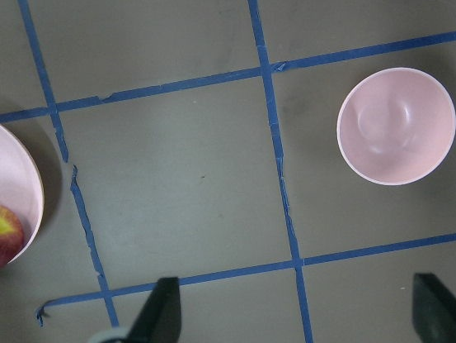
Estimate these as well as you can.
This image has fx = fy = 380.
[request] Could you tell me whether the bowl at (x=397, y=120) would fit into a gap 50 mm wide? Reply YES or NO.
[reply] NO.
[request] Depth to the bowl at (x=397, y=120), please. Give it in millimeters. A rough figure will do. Use a full sentence.
[reply] Seen from the camera, the bowl at (x=397, y=120) lies at a depth of 428 mm.
[request] what's the real distance the apple at (x=11, y=233) to the bowl at (x=397, y=120)
Give it in millimeters. A rough figure will do. Use a full sentence.
[reply] Taking depth into account, the apple at (x=11, y=233) and the bowl at (x=397, y=120) are 447 mm apart.
